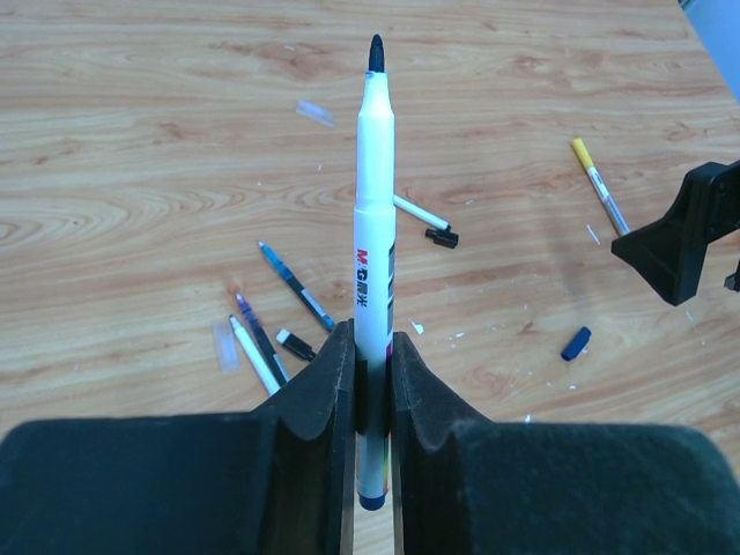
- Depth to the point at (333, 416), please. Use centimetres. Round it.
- 8 cm
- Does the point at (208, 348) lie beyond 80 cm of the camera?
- nope
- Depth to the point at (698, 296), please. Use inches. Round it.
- 21 in
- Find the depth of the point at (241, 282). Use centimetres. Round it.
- 40 cm
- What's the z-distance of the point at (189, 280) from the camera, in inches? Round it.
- 15 in
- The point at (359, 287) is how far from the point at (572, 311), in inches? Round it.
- 17 in
